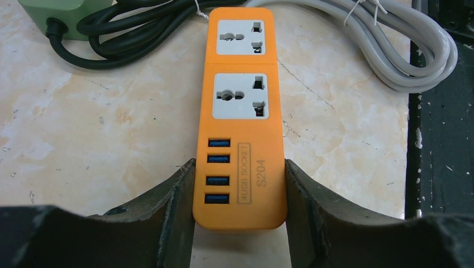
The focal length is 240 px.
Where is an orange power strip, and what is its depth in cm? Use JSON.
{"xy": [239, 202], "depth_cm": 12.2}
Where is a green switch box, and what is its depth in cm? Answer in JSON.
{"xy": [76, 11], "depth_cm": 17.4}
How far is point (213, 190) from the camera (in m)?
0.124
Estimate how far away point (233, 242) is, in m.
0.146
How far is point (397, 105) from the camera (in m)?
0.200
